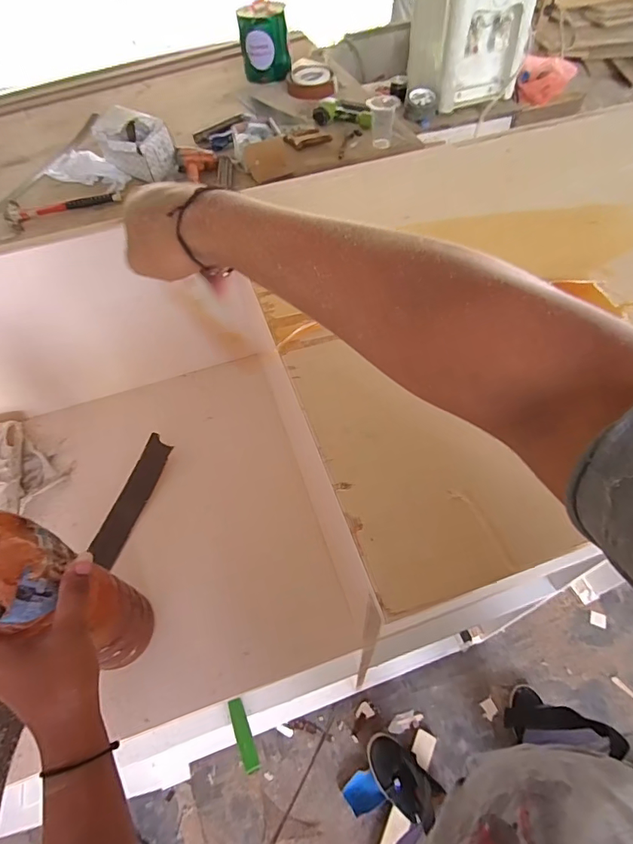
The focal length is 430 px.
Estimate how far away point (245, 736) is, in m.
0.68
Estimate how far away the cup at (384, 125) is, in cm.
136.0
